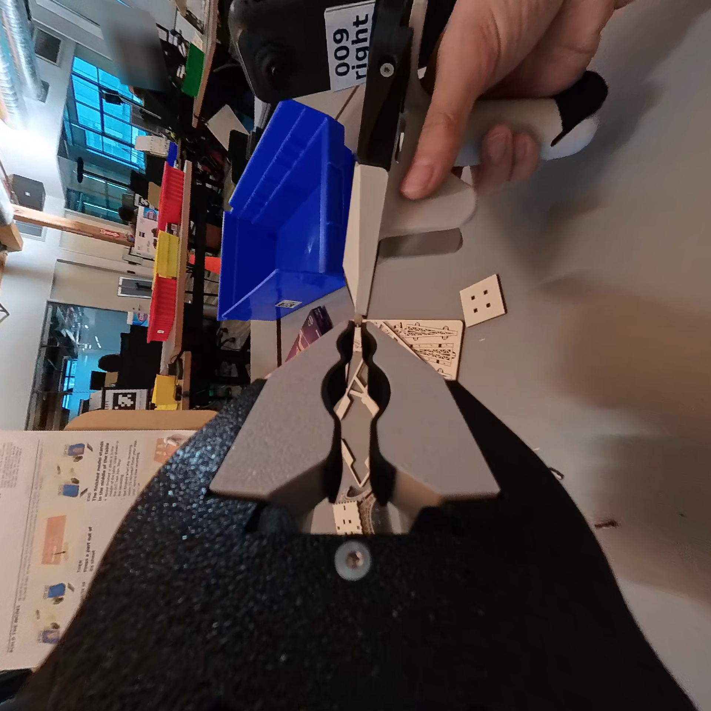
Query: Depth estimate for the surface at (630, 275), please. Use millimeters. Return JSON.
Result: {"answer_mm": 165}
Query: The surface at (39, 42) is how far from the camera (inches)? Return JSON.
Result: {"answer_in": 192.2}
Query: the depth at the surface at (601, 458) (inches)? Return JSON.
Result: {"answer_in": 6.6}
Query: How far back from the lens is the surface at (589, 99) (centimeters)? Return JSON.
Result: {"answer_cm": 14.6}
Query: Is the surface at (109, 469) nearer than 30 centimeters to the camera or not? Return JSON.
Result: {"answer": false}
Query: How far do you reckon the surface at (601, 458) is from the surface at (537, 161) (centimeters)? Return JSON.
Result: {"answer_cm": 16.7}
